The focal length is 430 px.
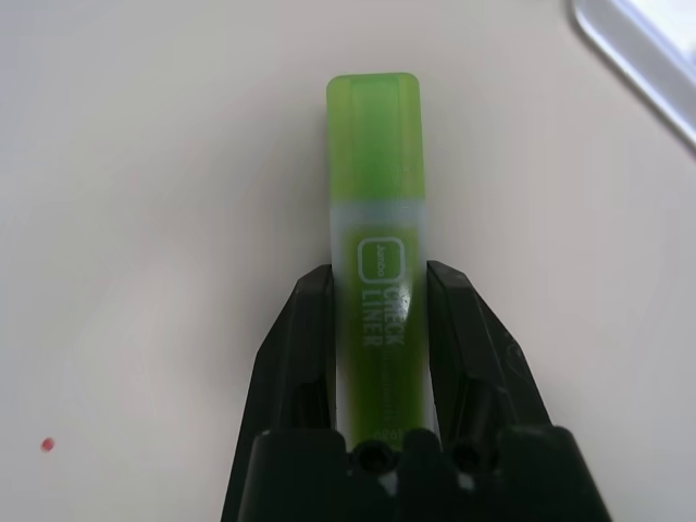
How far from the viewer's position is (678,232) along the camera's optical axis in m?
0.13

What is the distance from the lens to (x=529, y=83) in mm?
137

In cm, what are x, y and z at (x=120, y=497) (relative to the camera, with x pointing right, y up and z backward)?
(-7.7, -8.1, -14.5)

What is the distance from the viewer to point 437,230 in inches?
5.44

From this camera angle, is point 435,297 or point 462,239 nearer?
point 435,297

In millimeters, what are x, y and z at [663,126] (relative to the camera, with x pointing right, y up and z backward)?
(98, 41, -131)

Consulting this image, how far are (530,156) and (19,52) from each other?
0.19 m

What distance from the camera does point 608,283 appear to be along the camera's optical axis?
0.13 m

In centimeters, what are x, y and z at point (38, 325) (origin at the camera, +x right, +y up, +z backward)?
(-11.1, -2.4, -15.3)

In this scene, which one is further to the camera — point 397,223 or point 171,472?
point 171,472

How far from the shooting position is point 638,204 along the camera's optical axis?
0.13 meters

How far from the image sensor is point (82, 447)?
14.8 centimetres

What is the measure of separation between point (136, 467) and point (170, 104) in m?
0.13

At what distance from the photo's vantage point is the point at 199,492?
5.59 inches

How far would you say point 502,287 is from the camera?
0.441 ft

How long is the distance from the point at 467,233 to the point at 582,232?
0.04 meters

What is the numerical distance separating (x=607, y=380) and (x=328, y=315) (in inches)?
3.63

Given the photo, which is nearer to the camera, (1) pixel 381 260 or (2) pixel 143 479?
(1) pixel 381 260

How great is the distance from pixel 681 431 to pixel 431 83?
0.13 metres

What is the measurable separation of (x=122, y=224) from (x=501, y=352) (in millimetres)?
133

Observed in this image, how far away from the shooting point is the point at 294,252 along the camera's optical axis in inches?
5.65
